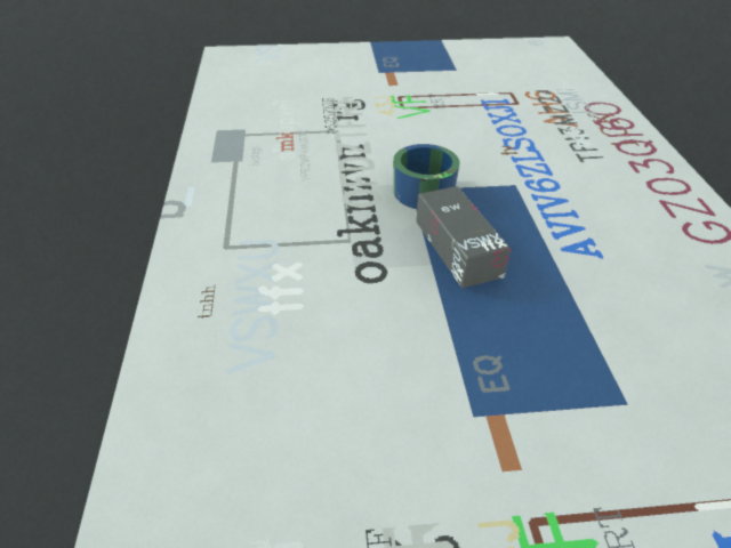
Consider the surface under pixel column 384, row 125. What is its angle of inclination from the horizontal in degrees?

0

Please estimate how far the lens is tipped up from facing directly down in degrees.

48

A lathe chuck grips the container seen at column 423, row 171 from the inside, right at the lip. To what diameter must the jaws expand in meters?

0.031

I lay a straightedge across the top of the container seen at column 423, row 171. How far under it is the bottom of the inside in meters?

0.017

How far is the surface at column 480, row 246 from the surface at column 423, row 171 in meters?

0.096

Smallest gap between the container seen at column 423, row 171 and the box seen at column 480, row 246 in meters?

0.008

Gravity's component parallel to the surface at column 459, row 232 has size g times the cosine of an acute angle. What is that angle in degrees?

90

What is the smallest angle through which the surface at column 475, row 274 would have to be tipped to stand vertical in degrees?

0

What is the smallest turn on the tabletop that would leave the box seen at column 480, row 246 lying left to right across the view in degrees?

70

